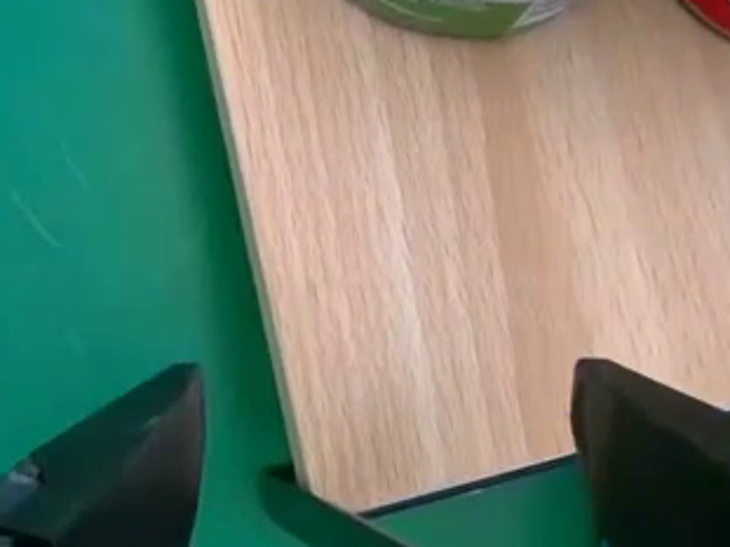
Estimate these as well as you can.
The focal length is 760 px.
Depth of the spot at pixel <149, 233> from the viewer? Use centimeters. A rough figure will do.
19 cm
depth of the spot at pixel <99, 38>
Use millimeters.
197 mm
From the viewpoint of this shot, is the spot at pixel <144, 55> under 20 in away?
yes
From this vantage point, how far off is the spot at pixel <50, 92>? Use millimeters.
191 mm
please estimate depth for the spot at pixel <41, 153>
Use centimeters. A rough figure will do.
19 cm
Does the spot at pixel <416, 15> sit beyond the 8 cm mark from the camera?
yes
